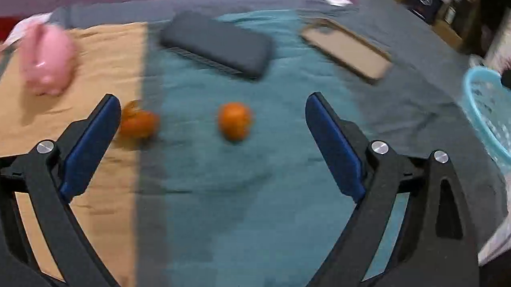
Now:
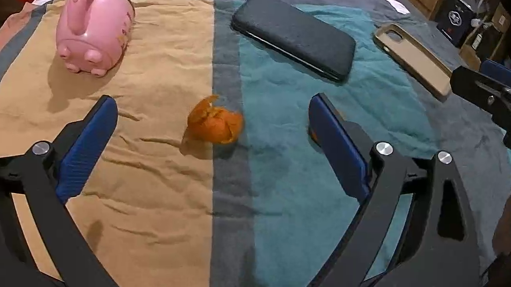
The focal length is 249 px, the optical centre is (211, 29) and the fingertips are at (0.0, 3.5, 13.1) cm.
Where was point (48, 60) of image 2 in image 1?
[19, 88]
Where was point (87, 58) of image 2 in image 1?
[43, 82]
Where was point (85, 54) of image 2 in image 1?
[41, 80]
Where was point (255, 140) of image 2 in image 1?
[171, 135]
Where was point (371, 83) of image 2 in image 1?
[291, 78]
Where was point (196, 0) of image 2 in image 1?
[132, 24]
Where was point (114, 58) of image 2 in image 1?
[64, 81]
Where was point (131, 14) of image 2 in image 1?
[76, 44]
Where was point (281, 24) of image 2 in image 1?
[201, 35]
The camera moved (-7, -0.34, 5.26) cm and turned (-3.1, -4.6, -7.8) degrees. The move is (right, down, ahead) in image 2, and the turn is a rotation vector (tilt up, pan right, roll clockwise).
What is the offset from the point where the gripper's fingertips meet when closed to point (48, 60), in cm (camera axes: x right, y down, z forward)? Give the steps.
Match in image 1: (19, 88)
Lens distortion: too large to triangulate
Depth ≈ 22.9 cm
Right of the camera ≈ -17.9 cm
Down from the camera ≈ 3.4 cm
Offset = (right, down, depth) - fingertips = (-17.9, 3.4, 22.9) - (0.0, 3.5, 13.1) = (-17.9, -0.1, 9.8) cm
Between the fingers? no
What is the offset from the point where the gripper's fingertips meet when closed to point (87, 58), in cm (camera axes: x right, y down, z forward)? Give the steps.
Match in image 1: (43, 82)
Lens distortion: too large to triangulate
Depth ≈ 19.9 cm
Right of the camera ≈ -11.0 cm
Down from the camera ≈ 2.5 cm
Offset = (right, down, depth) - fingertips = (-11.0, 2.5, 19.9) - (0.0, 3.5, 13.1) = (-11.0, -1.0, 6.8) cm
Between the fingers? no
